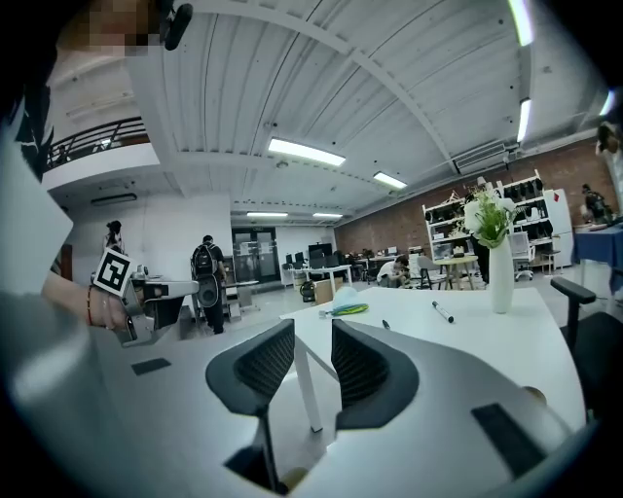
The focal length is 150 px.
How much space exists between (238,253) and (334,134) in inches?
165.43

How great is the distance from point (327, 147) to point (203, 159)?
2072 millimetres

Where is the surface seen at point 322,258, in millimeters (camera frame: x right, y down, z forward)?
(236, 221, 3338)

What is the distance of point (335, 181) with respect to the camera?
138.86 inches

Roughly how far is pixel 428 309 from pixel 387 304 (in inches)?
6.68

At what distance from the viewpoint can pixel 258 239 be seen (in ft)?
15.838

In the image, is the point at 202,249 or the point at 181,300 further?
the point at 202,249

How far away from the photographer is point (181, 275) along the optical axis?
2.473 meters

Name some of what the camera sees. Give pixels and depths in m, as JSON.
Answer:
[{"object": "marker pen", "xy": [443, 312], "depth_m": 0.324}, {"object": "pouch", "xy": [344, 309], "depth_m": 0.529}]

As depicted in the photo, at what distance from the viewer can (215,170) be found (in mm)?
2328

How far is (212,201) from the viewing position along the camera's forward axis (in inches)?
117.98

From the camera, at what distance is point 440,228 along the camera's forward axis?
10.641 feet

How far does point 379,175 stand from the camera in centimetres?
273.1

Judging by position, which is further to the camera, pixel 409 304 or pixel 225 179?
pixel 225 179

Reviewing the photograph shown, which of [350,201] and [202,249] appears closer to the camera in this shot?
[202,249]

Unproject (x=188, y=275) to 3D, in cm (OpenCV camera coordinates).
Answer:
(-261.6, 57.4, 254.6)

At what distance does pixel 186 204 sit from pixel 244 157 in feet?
6.171

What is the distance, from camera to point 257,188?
3.305 meters
